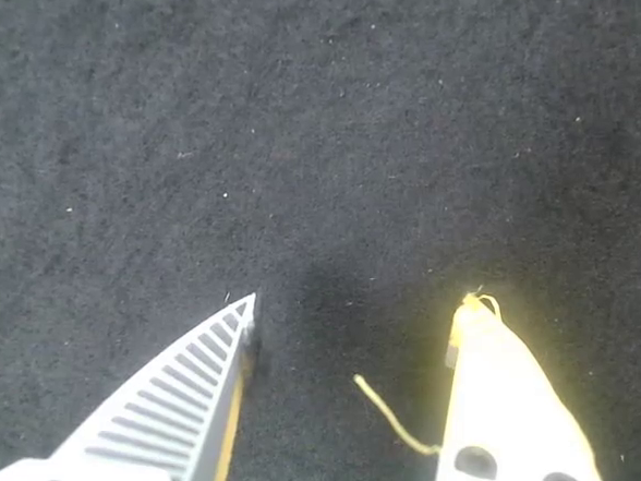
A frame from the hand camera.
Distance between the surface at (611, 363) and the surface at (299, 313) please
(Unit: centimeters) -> 9.8 centimetres.
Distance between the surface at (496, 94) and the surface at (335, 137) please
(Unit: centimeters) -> 4.8 centimetres.
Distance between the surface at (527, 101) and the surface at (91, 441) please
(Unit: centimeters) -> 13.6 centimetres.
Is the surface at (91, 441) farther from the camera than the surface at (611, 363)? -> No.
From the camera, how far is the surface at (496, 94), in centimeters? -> 14.3 centimetres.
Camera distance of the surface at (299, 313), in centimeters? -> 15.0 centimetres.
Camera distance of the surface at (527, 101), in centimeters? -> 14.3 centimetres.
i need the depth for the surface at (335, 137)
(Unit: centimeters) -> 14.3 centimetres.
